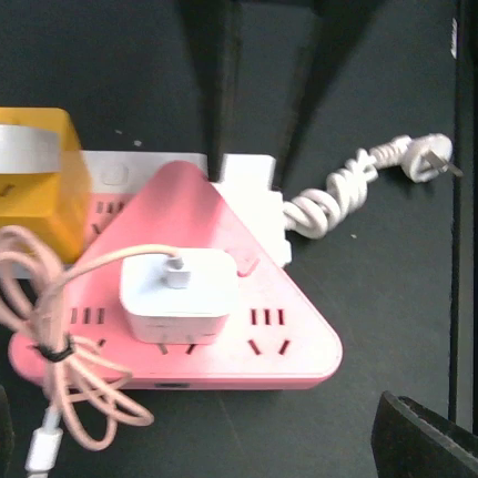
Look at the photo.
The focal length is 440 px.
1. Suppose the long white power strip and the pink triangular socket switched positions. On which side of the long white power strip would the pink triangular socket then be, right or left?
Left.
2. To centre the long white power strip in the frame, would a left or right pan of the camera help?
Left.
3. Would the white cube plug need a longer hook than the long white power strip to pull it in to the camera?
No.
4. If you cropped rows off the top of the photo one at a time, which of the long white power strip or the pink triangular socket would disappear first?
The long white power strip.
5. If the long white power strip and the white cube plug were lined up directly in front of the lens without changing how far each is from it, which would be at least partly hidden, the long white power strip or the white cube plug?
The long white power strip.
